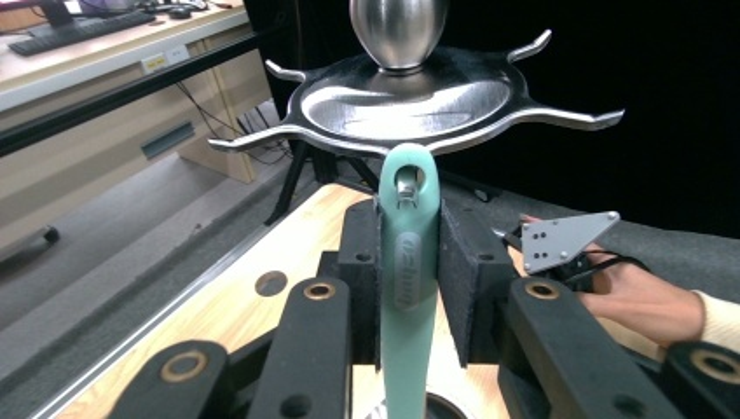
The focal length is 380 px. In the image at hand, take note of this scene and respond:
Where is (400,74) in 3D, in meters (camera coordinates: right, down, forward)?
(0.011, -0.046, 0.128)

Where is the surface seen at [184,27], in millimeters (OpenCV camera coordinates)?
(-655, -646, 1334)

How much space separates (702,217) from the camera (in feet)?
4.17

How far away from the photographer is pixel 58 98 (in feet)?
3.64

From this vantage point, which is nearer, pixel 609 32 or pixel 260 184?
pixel 609 32

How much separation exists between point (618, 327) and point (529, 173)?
108.1 centimetres

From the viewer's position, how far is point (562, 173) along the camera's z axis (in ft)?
4.59

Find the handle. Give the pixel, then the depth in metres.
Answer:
(411, 281), 0.114 metres

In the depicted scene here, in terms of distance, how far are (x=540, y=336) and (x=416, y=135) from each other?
0.07 m

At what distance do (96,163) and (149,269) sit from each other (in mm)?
428

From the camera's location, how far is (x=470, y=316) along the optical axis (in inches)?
3.11

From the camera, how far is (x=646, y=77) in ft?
3.55

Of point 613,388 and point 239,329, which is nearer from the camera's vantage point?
point 613,388

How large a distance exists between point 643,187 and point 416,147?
60.04 inches

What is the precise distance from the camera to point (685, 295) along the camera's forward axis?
33.8 centimetres

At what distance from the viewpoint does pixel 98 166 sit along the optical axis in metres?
1.25

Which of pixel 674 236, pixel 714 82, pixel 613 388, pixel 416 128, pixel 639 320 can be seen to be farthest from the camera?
pixel 674 236

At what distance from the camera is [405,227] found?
0.10m
